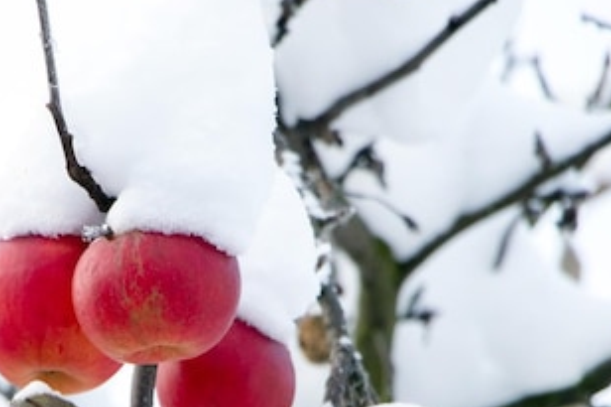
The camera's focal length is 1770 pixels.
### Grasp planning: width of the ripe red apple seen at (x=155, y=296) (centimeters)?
A gripper closing on the ripe red apple seen at (x=155, y=296) needs an opening of about 6.7 centimeters.

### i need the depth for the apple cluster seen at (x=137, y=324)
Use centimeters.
The estimated depth of the apple cluster seen at (x=137, y=324) from the camera is 70.5 centimeters.

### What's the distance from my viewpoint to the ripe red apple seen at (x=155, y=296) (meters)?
Relative to the camera, the ripe red apple seen at (x=155, y=296) sits at a depth of 0.702 meters.

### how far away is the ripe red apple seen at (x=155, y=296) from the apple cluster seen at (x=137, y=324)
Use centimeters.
The 3D distance between the apple cluster seen at (x=137, y=324) and the ripe red apple seen at (x=155, y=296) comes to 1.3 centimeters.

